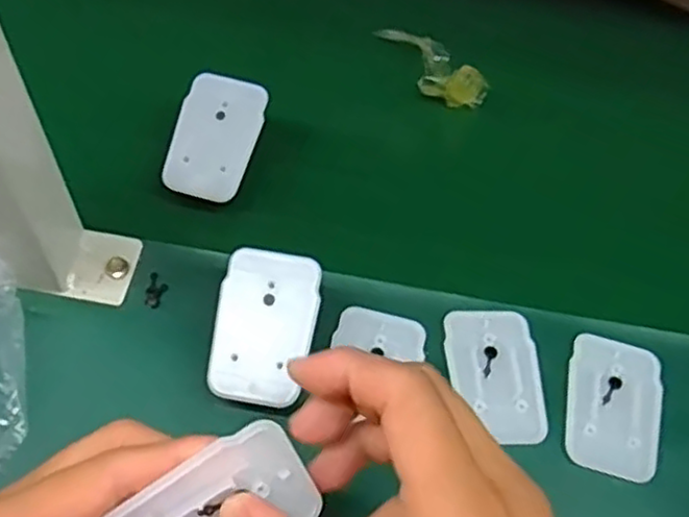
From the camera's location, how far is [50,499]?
0.213 meters

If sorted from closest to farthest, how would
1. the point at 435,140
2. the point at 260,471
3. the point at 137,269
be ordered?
the point at 260,471, the point at 137,269, the point at 435,140

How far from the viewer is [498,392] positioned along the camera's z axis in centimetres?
35.2

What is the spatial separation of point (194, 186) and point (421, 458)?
226mm

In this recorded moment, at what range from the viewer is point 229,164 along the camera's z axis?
1.258 ft

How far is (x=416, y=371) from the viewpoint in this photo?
0.216 m

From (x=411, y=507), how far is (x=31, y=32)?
395mm

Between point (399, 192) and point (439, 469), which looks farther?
point (399, 192)

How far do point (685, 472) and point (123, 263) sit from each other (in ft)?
0.945

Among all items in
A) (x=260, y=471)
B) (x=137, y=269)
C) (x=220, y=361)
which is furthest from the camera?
(x=137, y=269)

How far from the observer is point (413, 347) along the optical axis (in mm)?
360

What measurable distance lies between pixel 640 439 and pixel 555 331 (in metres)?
0.063

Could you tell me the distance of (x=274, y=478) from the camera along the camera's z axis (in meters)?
0.237

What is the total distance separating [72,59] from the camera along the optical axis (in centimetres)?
47.1

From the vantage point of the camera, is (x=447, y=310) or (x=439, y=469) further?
(x=447, y=310)

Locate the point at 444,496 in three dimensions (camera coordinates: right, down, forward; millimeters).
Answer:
(27, 64, 196)

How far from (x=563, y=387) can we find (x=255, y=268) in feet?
0.527

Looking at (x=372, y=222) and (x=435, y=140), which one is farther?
(x=435, y=140)

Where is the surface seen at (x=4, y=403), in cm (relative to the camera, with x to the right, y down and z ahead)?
(-15.6, 6.7, 32.7)

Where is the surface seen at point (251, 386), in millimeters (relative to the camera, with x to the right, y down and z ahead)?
(-41, 56, 319)

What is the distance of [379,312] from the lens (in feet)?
1.208

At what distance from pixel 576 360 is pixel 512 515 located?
0.181 m

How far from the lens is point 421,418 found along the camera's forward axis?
8.17 inches
